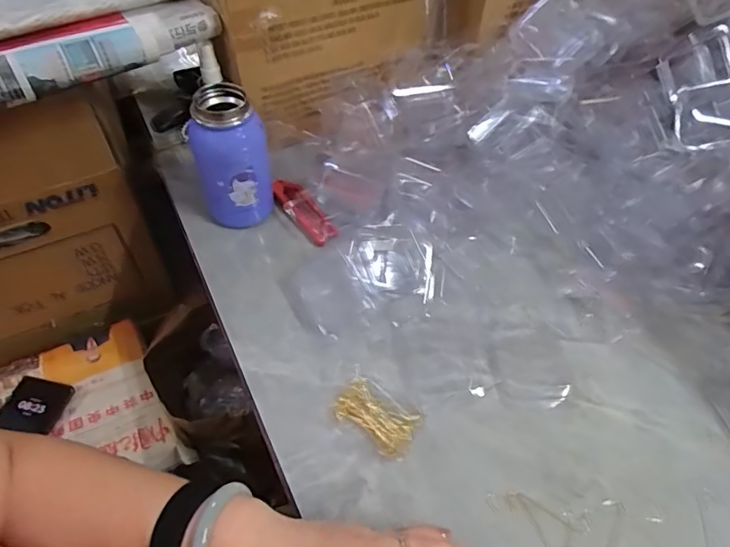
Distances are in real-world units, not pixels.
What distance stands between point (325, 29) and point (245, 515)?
513mm

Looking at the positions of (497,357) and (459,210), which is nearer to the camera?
(497,357)

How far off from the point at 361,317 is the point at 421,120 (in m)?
0.266

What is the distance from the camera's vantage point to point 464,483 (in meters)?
0.387

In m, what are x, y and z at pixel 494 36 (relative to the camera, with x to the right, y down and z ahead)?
(0.159, -0.292, 0.597)

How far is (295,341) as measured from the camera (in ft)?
1.516

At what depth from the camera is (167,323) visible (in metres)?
0.771

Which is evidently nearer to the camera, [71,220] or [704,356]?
[704,356]

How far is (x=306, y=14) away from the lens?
21.49 inches

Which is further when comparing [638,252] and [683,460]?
[638,252]

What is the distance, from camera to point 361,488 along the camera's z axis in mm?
383

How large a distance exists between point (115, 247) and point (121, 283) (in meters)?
0.079

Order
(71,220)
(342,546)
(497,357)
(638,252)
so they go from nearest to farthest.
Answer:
(342,546), (497,357), (638,252), (71,220)

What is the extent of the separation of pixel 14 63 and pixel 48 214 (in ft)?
0.796

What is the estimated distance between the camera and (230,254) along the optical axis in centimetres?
53.7

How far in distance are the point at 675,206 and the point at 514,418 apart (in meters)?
0.316

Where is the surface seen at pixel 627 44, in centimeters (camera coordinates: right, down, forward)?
(31.3, -27.4, 58.0)

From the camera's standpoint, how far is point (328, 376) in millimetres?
440

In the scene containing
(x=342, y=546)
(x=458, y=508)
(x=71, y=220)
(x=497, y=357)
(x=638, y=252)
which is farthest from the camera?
(x=71, y=220)

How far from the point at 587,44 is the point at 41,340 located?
0.883m

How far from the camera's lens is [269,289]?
1.627 feet

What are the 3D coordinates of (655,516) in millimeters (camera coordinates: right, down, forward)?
(226, 189, 379)

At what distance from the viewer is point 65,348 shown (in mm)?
762
